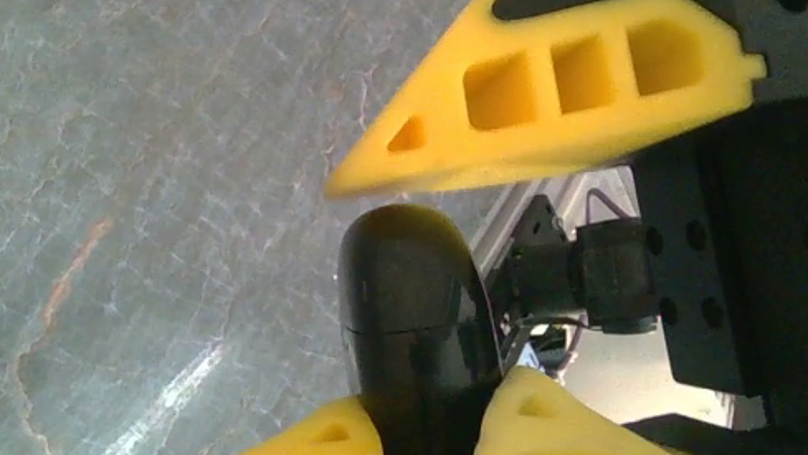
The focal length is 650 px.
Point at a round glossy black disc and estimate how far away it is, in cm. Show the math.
Location: (412, 326)
Endpoints: (358, 377), (495, 342)
Size in pixels = sqrt((495 - 358)**2 + (377 - 342)**2) = 141 px
True size ~ 1.9 cm
Depth = focal length * true size / size in pixels = 650 * 1.9 / 141 = 8.8 cm
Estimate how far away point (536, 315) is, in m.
0.520
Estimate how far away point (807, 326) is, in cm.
11.5
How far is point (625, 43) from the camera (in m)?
0.095
